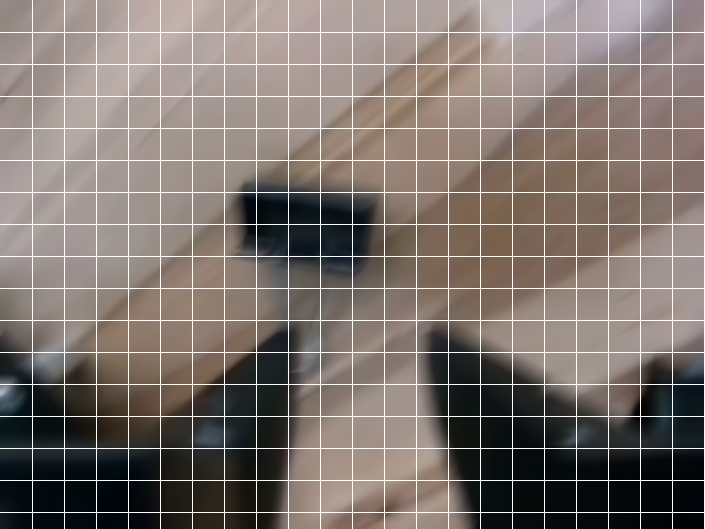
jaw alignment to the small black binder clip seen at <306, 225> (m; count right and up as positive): -0.016, +0.022
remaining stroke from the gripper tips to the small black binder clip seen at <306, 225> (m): 0.028
